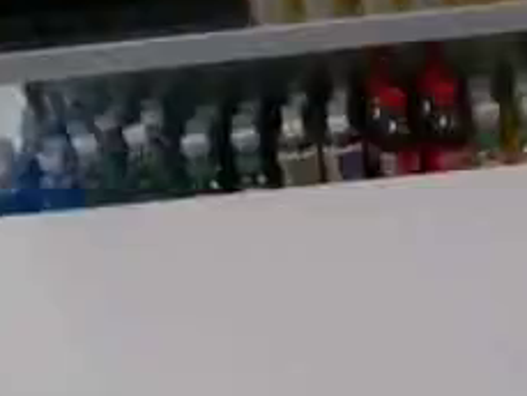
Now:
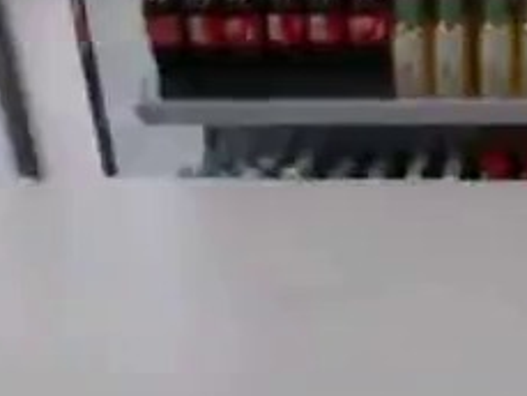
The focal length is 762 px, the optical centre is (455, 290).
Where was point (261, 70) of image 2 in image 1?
[69, 4]
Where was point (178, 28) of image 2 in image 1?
out of view
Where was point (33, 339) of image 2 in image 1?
out of view
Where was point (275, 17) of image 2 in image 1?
out of view
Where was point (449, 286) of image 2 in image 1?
out of view
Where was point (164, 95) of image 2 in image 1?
out of view
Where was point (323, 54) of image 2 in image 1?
out of view
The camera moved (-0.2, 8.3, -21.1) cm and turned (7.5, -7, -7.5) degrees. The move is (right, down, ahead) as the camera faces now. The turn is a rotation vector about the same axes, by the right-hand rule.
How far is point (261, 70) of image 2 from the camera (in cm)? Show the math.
Same point in image 1: (69, 4)
Lens distortion: small
Without the rotation = (69, 4) rotated by (-7.5, 7, 7.5) degrees = (223, 86)
Disparity in x = 223 - 261 = -38 px
Pixels from centre = 223 - 455 = -232 px
Depth = (focal length · move right - pixels from centre · move ahead) / disparity = (762 · (-0.2) - (-232) · (-21.1)) / (-38) = (-152.4 - 4895.2) / (-38) = -5047.6 / (-38) = 132.8 cm
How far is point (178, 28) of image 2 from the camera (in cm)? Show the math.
Same point in image 1: out of view, so can't triangulate
Depth by eye ≈ 129.1 cm
